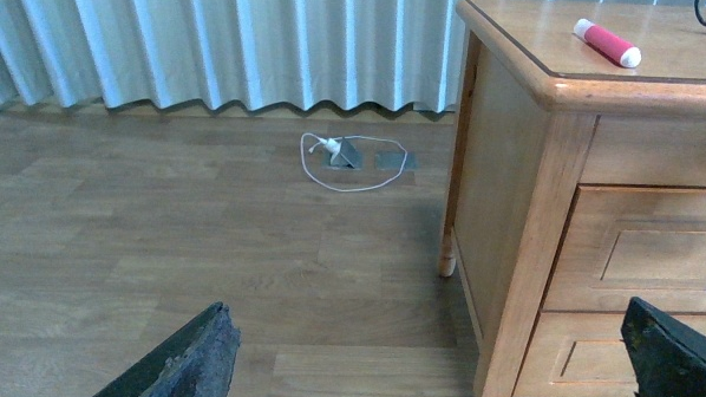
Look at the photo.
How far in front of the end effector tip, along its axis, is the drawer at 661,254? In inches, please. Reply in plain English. Projected onto the approach axis, the distance from the fingertips to the drawer at 661,254 comes to 11.6 in.
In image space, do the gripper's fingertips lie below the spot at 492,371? No.
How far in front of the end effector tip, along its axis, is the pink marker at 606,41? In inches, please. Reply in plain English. Projected onto the approach axis, the distance from the fingertips to the pink marker at 606,41 comes to 13.5 in.
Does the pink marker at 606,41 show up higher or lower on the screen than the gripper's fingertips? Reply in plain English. The pink marker at 606,41 is higher in the photo.
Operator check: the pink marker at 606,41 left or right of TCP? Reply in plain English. With respect to the fingers, the pink marker at 606,41 is located on the right.
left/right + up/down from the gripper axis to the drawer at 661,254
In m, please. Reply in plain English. The in-plane displacement from the gripper axis to the drawer at 661,254 amounts to 0.262 m right and 0.178 m down.
